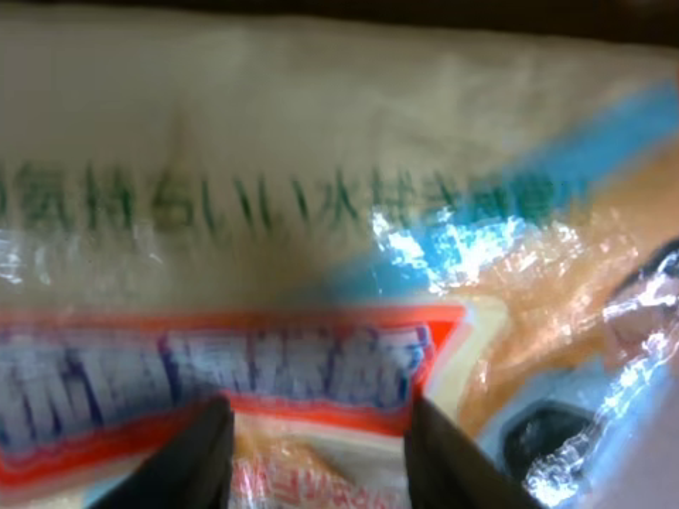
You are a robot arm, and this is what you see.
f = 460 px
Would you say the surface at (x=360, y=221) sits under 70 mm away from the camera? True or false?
false

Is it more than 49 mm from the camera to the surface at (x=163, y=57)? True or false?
true

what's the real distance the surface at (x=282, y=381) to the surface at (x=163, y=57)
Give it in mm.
64 mm

